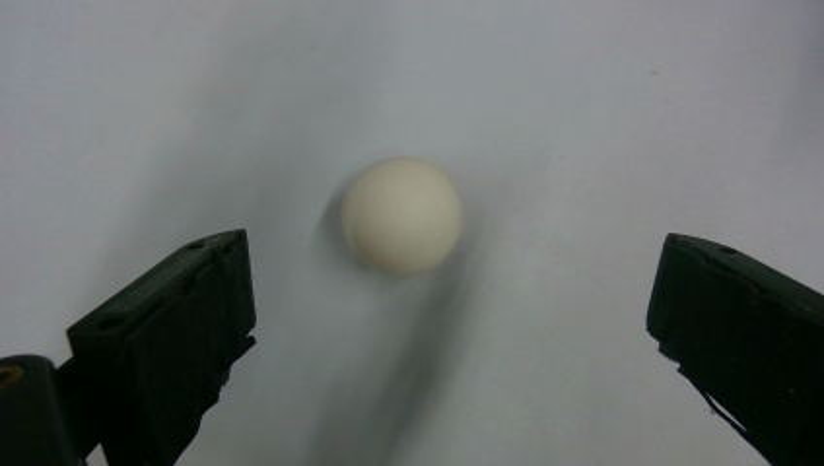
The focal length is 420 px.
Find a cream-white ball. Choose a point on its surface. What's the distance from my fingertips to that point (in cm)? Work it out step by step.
Where the fingertips would meet: at (448, 261), depth ≈ 11.4 cm
Cream-white ball: at (403, 216), depth ≈ 12.4 cm
Forward = object depth - fingertip depth = 12.4 - 11.4 = 1.0 cm
Right of the fingertips ≈ -1.2 cm
Down from the fingertips ≈ -1.2 cm
Distance = sqrt(forward^2 + right^2 + down^2) = sqrt(1.0^2 + (-1.2)^2 + (-1.2)^2) = 2.0 cm
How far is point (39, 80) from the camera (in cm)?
16.1
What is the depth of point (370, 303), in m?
0.16
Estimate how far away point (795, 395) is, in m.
0.06
